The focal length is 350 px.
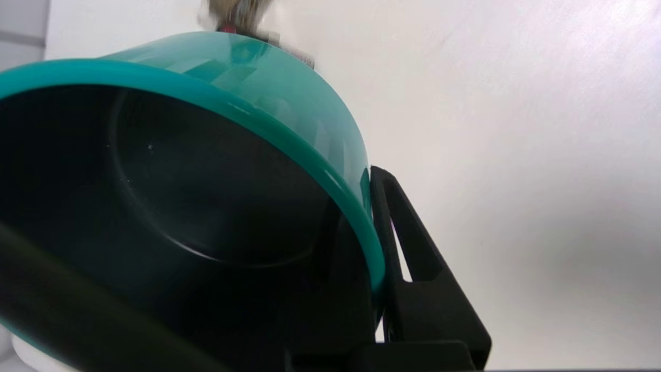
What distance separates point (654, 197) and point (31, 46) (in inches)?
21.57

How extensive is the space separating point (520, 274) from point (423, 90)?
0.161 meters

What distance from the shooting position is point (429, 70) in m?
0.257

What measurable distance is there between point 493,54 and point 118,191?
0.244 metres

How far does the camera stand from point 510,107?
0.247m

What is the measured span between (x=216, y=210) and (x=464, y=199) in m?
0.208

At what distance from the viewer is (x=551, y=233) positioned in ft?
0.836

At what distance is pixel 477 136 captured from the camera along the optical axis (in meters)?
0.256

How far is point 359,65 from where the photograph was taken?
0.888ft

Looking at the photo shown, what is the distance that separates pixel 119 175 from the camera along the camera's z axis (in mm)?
107

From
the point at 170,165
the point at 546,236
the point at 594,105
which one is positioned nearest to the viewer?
the point at 170,165

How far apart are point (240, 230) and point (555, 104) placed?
233 millimetres

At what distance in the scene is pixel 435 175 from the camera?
0.271m

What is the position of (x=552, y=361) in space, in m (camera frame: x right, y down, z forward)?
(0.178, 0.140, 0.274)

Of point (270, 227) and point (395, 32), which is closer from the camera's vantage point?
point (270, 227)

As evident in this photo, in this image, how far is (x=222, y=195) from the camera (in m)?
0.113

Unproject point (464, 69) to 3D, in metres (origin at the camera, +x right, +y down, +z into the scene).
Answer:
(0.097, -0.084, 0.250)

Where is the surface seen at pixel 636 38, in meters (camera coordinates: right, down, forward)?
(0.195, -0.094, 0.217)

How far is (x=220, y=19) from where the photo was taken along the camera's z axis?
0.273 m

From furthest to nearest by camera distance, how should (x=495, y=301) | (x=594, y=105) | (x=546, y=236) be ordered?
(x=495, y=301)
(x=546, y=236)
(x=594, y=105)

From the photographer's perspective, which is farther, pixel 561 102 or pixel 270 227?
pixel 561 102

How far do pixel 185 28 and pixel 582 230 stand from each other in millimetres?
360
